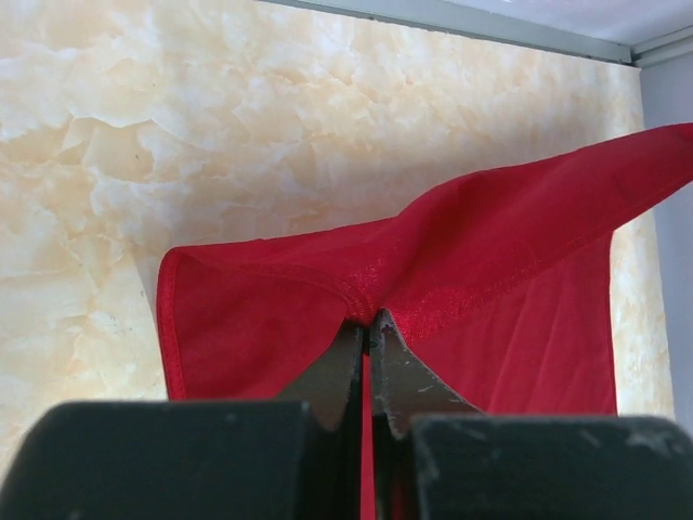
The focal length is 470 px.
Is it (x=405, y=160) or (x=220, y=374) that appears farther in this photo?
(x=405, y=160)

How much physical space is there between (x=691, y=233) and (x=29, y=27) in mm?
755

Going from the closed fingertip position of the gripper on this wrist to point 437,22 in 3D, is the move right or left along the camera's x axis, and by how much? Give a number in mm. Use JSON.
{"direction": "right", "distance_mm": 63}

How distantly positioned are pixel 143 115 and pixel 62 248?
0.234 ft

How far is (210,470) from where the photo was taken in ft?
0.10

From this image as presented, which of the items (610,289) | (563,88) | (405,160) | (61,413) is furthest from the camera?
(610,289)

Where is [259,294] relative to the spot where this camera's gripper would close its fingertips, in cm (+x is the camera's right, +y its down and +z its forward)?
(-5.2, -0.2, 9.2)

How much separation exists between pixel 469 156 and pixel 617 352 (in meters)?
0.33

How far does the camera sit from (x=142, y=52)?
0.23 metres

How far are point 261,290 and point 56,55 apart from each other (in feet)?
0.45

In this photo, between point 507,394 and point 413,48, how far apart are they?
0.29 meters

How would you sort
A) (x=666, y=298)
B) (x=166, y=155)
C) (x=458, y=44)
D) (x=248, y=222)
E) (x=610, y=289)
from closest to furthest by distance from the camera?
1. (x=166, y=155)
2. (x=248, y=222)
3. (x=458, y=44)
4. (x=610, y=289)
5. (x=666, y=298)

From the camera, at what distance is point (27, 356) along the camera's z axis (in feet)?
0.64

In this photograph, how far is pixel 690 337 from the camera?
656 mm

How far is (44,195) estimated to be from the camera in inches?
7.92

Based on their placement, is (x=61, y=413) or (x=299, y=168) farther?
(x=299, y=168)

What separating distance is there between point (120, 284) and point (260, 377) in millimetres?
80

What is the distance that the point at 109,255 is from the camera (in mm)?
215

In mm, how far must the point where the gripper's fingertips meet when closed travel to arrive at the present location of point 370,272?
20

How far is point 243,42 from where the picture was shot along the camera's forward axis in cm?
25.7

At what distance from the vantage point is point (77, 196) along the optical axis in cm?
20.8

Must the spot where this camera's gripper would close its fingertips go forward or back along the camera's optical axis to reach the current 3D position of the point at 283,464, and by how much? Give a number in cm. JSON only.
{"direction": "back", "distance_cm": 11.8}

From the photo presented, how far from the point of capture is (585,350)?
0.47m

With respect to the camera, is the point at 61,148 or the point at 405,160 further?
the point at 405,160

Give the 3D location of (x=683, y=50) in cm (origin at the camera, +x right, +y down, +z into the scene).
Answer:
(44.3, -27.5, 58.6)

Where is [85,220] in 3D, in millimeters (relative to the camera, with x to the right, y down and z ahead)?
(-115, -17, 210)

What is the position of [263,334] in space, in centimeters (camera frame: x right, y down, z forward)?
(-4.2, 3.8, 24.1)
